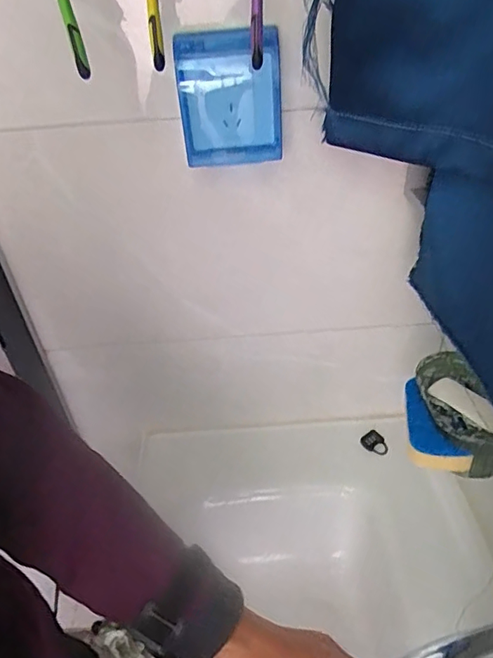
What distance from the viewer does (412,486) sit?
28.81 inches

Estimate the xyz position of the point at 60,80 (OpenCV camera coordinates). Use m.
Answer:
(-0.190, -0.255, 0.502)

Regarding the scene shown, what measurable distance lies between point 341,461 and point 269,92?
0.548 m

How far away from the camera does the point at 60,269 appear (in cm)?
63.9

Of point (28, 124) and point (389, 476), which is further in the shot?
point (389, 476)

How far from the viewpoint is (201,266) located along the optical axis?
0.627 m

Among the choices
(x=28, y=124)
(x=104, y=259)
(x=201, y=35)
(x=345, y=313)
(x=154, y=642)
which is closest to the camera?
(x=154, y=642)

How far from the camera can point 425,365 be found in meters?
0.580

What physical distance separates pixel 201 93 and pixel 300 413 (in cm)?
51.8

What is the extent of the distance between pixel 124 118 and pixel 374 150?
0.261m

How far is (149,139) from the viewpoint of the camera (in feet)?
1.701

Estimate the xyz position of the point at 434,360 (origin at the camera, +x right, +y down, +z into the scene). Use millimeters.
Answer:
(223, 38, 580)

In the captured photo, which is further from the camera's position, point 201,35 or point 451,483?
point 451,483

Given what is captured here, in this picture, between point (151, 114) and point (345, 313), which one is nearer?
point (151, 114)

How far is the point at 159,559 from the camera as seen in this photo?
1.295ft

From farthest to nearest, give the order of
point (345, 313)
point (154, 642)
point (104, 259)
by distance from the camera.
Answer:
1. point (345, 313)
2. point (104, 259)
3. point (154, 642)

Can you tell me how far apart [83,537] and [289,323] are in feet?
1.336

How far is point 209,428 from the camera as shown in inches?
31.90

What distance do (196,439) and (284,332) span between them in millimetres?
247

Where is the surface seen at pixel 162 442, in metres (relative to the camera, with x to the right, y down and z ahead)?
(-0.138, 0.187, 0.806)

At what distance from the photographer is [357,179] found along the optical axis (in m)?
0.577

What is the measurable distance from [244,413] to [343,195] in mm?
387

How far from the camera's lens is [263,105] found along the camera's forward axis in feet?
1.666
